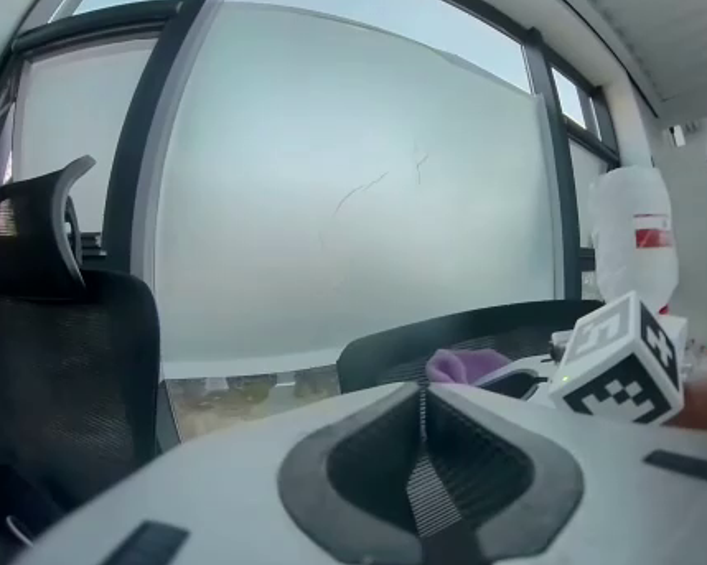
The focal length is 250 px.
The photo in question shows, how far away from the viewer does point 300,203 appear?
29.27 inches

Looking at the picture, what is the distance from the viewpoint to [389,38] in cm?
75.2

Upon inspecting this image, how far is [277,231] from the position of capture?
2.412 ft

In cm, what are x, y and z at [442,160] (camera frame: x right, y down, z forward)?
(32.7, -47.3, 83.7)

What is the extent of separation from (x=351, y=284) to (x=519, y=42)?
190.6 centimetres

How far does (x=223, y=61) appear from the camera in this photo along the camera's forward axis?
0.639 meters

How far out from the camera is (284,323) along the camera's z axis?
0.757 m

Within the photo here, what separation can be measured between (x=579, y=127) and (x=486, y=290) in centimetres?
136.2

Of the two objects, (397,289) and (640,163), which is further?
(640,163)

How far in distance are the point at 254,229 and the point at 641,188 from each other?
1.184 m

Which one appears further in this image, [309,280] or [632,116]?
[632,116]

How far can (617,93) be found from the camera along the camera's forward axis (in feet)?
3.056

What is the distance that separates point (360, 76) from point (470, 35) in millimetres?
841

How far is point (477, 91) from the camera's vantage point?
85.8 centimetres

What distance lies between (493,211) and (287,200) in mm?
812

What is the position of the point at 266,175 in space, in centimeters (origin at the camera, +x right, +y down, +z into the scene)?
(-27.3, -31.3, 71.5)

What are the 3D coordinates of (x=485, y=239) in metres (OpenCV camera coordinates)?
(0.534, -0.172, 0.903)

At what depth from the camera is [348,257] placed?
2.580 ft

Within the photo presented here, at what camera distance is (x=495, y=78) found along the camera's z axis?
877mm

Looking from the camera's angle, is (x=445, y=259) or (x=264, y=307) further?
(x=445, y=259)

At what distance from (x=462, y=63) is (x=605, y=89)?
1.738 m
